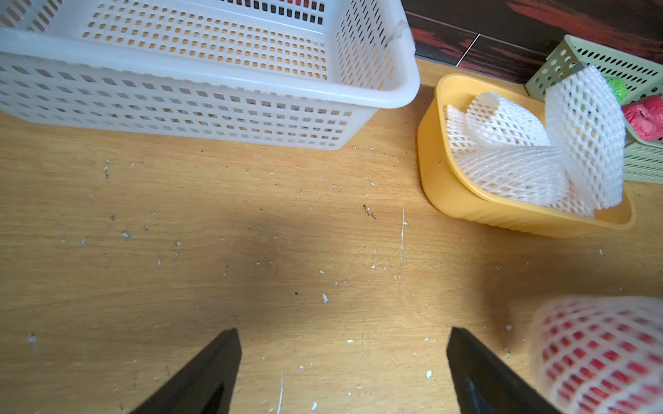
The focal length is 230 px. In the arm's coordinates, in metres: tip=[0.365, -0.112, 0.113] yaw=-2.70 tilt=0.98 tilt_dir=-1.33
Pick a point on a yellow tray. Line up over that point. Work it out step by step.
Yellow tray: pixel (454, 194)
Where the gripper would land: (302, 340)
Offset right in the picture ≈ 0.140 m
Offset up in the picture ≈ 0.122 m
Picture right, in the arm's axes = (cos(yaw), sin(yaw)) = (cos(-2.70), sin(-2.70)) = (-0.904, -0.427)
Picture up, in the arm's axes = (-sin(yaw), cos(yaw)) = (0.427, -0.904)
Move = offset right · picture right + offset up · picture up = 0.140 · (-0.904, -0.427) + 0.122 · (0.427, -0.904) = (-0.074, -0.170) m
New position = tip + move = (0.365, -0.112) + (-0.074, -0.170) = (0.291, -0.282) m
Distance to move = √((-0.074)² + (-0.170)²) = 0.185 m
Lined up to begin with (within 0.02 m)? 0.185 ≥ 0.02, so no
